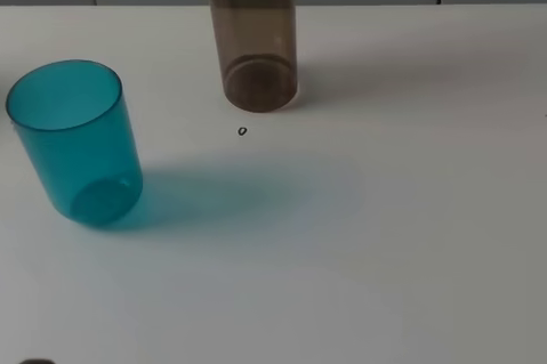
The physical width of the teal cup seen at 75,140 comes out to 6.4cm.
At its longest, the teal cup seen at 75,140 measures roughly 11.1cm.
